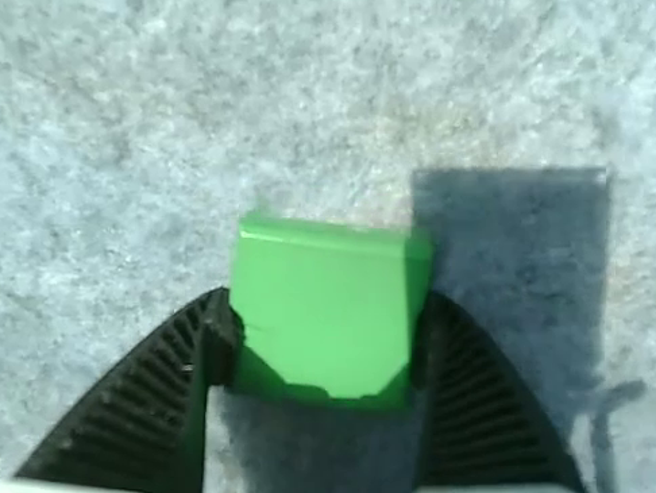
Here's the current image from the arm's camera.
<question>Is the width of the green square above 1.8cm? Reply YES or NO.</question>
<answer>YES.</answer>
